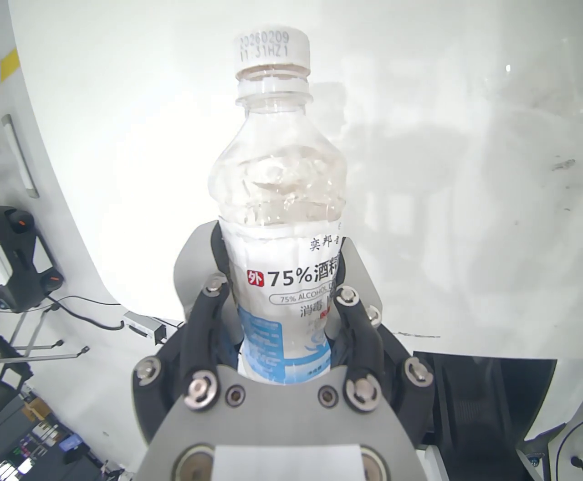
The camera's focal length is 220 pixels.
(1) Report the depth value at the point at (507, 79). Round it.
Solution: 10 cm.
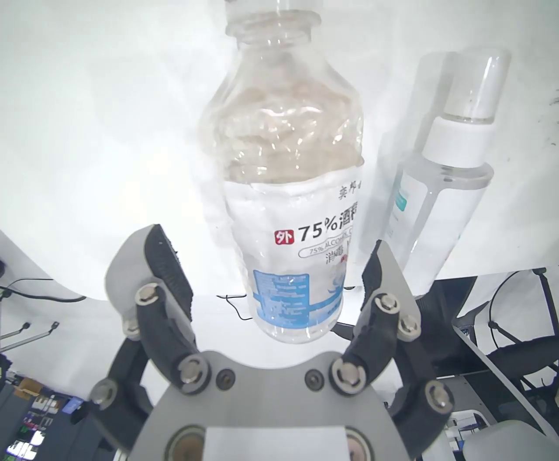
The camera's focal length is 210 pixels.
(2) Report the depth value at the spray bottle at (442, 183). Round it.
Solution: 9 cm.
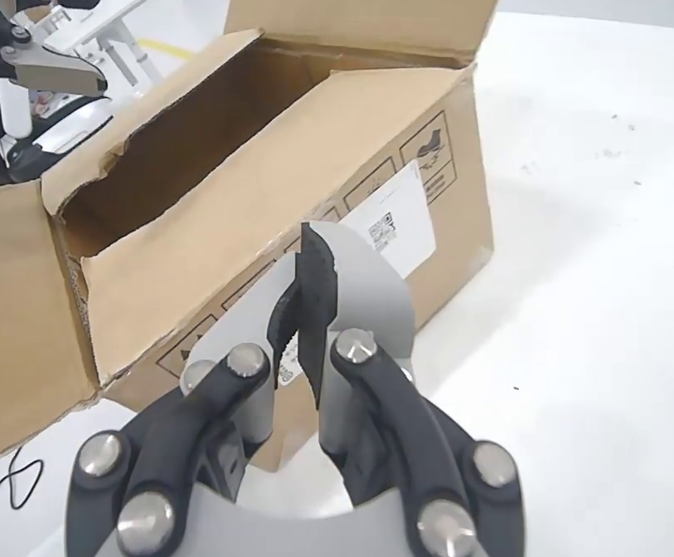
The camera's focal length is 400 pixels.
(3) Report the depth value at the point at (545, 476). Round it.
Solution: 23 cm.
